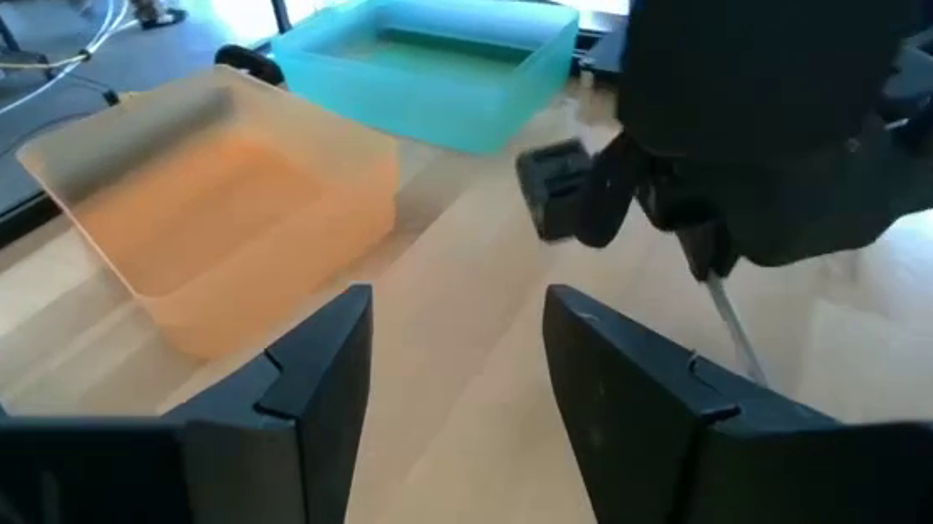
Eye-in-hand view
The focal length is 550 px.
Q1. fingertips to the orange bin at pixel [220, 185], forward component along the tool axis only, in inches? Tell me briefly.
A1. 14.3 inches ahead.

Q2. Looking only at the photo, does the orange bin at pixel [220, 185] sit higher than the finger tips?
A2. Yes.

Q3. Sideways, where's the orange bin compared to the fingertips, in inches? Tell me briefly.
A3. It comes to 6.9 inches to the left.

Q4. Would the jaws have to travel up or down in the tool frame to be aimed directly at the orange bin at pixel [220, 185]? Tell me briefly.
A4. Move down.

